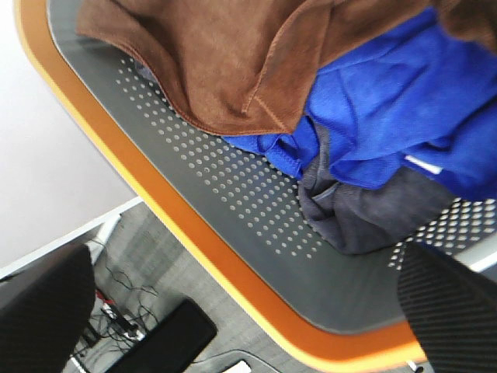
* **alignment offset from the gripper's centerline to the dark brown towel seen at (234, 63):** 0.7 centimetres left; 4.2 centimetres up
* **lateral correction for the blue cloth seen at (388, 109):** right
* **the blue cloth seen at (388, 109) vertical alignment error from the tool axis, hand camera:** 1.3 centimetres up
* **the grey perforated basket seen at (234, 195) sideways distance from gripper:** 0.8 centimetres left
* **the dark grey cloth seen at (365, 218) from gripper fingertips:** 22.9 centimetres
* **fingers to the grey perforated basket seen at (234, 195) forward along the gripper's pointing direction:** 19.8 centimetres
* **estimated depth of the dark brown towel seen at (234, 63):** 31.5 centimetres
